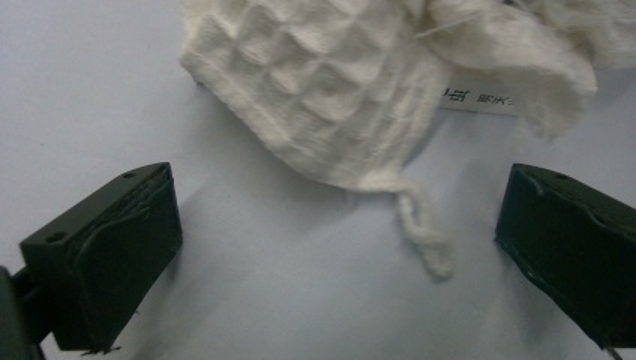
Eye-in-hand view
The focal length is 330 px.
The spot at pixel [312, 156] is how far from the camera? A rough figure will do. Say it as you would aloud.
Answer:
nine centimetres
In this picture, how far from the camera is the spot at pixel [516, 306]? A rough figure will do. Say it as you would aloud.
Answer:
nine centimetres
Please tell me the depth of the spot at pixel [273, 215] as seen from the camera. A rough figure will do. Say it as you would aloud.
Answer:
ten centimetres
